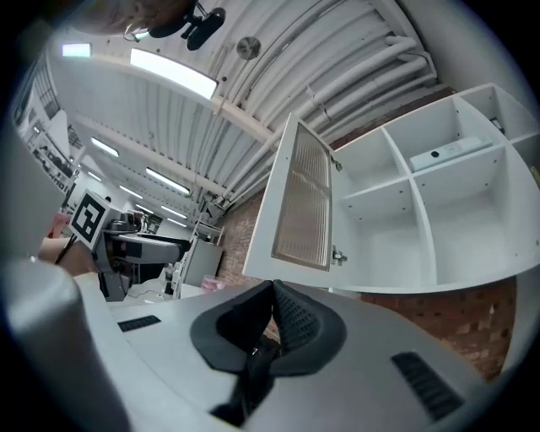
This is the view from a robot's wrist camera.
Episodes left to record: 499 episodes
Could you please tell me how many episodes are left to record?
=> There are 499 episodes left to record.
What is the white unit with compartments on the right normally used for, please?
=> It is normally used for storing things on its shelves.
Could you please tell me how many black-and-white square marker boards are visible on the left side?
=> Just one
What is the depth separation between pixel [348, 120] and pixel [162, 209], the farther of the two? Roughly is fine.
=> The difference in camera distance, pixel [162, 209] minus pixel [348, 120], is 3431 mm.
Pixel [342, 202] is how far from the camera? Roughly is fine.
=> Pixel [342, 202] sits 469 mm from the camera.
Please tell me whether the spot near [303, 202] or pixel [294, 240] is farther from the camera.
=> Looking at the spot near [303, 202] and pixel [294, 240], the one further back is the spot near [303, 202].
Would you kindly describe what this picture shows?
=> A wide-angle view shows a black gripper in front of an open white cabinet on a brick wall, in a large room with pipes and bright lights on the ceiling.
